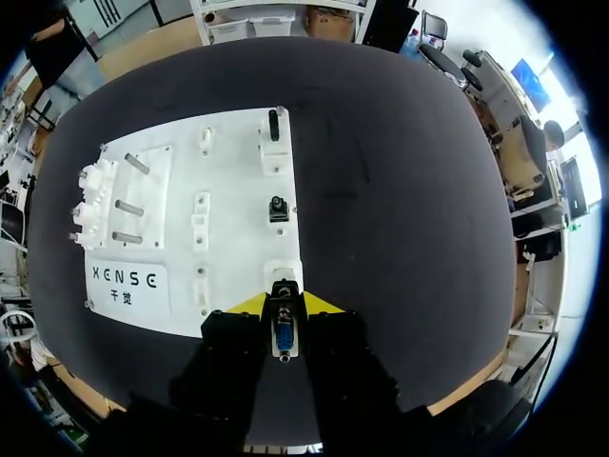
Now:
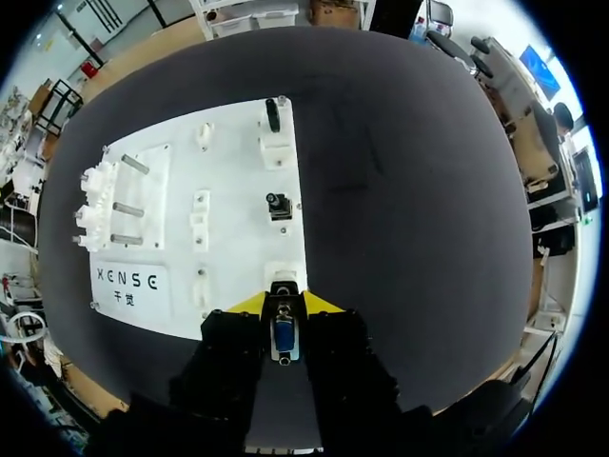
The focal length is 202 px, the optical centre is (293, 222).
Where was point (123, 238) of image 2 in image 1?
[123, 236]
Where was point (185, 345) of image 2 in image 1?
[184, 343]
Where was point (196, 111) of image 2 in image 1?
[197, 116]
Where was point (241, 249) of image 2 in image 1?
[240, 249]
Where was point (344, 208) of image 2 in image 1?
[336, 213]
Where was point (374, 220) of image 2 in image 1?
[363, 224]
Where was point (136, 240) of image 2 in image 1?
[136, 239]
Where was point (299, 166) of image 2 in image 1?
[294, 173]
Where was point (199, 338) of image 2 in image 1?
[198, 336]
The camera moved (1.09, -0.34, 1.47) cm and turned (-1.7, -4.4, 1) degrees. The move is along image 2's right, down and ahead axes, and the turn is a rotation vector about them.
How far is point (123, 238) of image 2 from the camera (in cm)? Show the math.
Same point in image 1: (123, 236)
Lens distortion: too large to triangulate
Estimated depth: about 13.8 cm
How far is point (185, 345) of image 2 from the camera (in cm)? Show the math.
Same point in image 1: (184, 343)
Lens distortion: too large to triangulate
Estimated depth: about 16.0 cm
